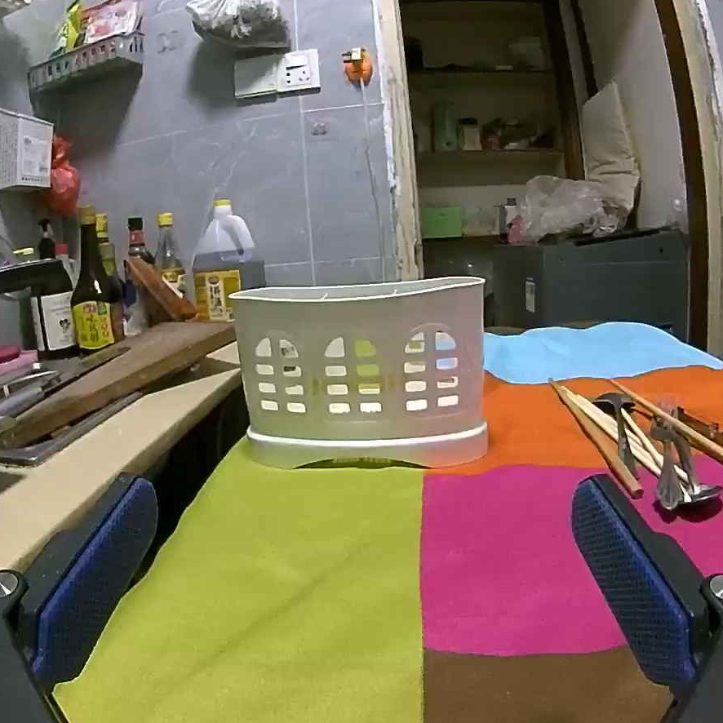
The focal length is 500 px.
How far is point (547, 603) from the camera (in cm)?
18.6
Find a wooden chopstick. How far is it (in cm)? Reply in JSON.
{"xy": [698, 441], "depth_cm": 29.6}
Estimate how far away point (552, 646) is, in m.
0.16
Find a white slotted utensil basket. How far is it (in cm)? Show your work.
Pixel: (349, 370)
Edge pixels: (244, 383), (483, 369)
Size in the image = √((483 - 244)² + (383 - 369)²) = 239 px
Actual size ≈ 17.4 cm
Distance = focal length · actual size / size in the image = 500 · 17.4 / 239 = 36.4 cm
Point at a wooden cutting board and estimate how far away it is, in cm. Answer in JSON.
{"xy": [163, 348], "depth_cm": 61.4}
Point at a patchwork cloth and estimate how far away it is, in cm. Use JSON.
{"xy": [340, 654], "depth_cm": 16.8}
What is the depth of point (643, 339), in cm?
55.2
